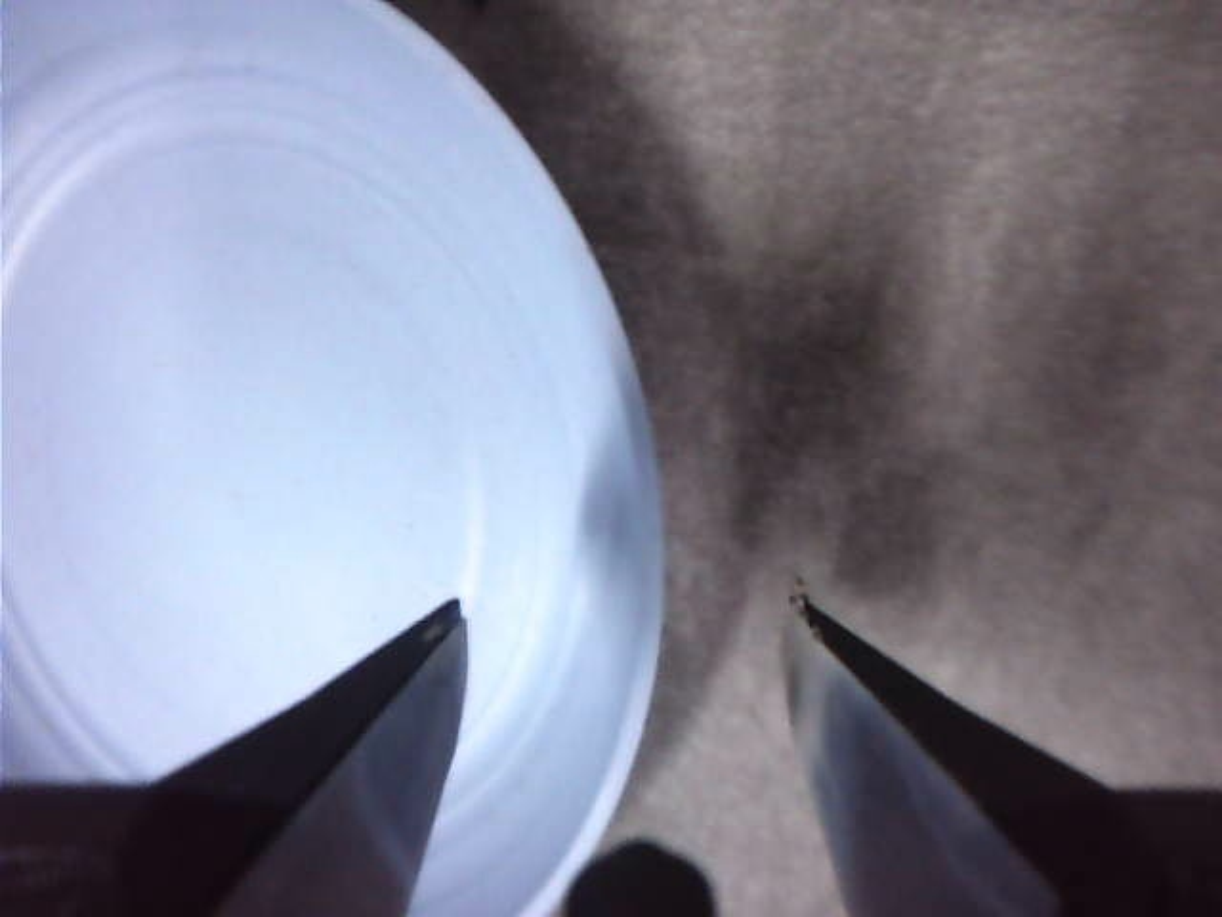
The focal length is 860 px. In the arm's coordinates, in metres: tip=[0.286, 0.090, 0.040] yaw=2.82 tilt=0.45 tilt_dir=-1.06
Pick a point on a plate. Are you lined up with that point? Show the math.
Plate: at (325, 392)
Going straight down, the gripper lands at: (663, 635)
Offset right in the image ≈ -0.076 m
Offset up in the image ≈ 0.038 m
Image right, in the arm's axes = (cos(yaw), sin(yaw)) = (cos(2.82), sin(2.82)) = (-0.949, 0.316)
Image up, in the arm's axes = (-sin(yaw), cos(yaw)) = (-0.316, -0.949)
Move = offset right * image right + offset up * image up = -0.076 * (-0.949, 0.316) + 0.038 * (-0.316, -0.949) = (0.060, -0.060) m
Goal = tip + move = (0.286, 0.090) + (0.060, -0.060) = (0.346, 0.030) m
Length of the move = sqrt(0.060^2 + (-0.060)^2) = 0.085 m
Lined up (within 0.02 m)? 0.085 >= 0.02, so no
